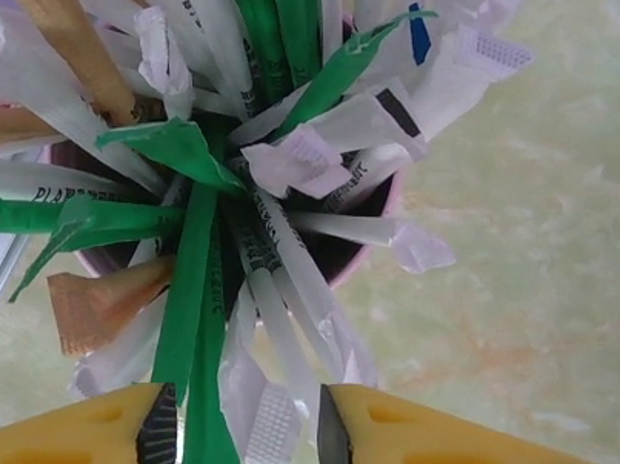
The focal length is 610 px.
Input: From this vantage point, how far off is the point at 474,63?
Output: That's 10.5 centimeters.
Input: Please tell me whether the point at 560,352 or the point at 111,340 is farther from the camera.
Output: Probably the point at 560,352.
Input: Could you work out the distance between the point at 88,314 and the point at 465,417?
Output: ~27.3 centimeters
